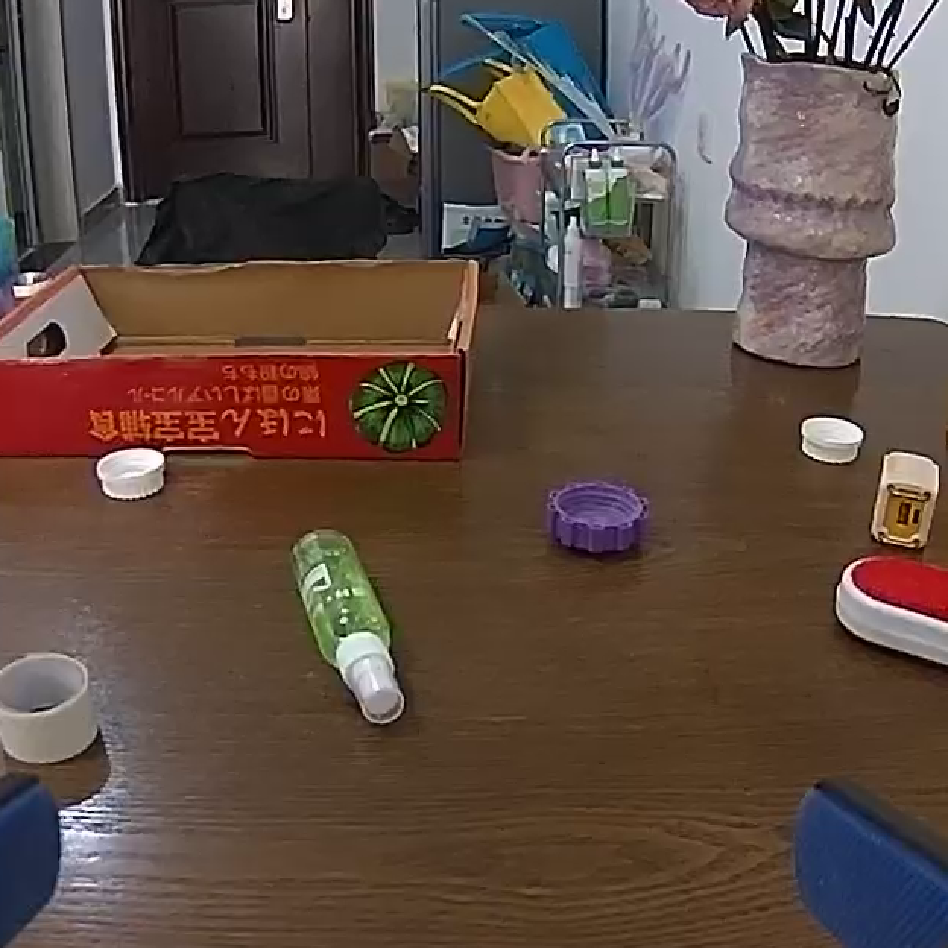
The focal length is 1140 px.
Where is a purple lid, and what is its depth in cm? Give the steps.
Position in the image: (593, 515)
Edge pixels: (547, 518), (646, 518)
Size in the image = 646 − 547 = 99 px
True size ≈ 5.2 cm
Depth = focal length × true size / size in the image = 1140 × 5.2 / 99 = 59.9 cm
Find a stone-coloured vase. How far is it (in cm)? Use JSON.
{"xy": [812, 173], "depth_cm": 77.7}
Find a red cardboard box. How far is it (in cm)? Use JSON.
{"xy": [339, 359], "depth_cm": 66.9}
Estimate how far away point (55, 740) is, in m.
0.443
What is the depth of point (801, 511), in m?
0.636
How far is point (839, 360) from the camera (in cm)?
85.7
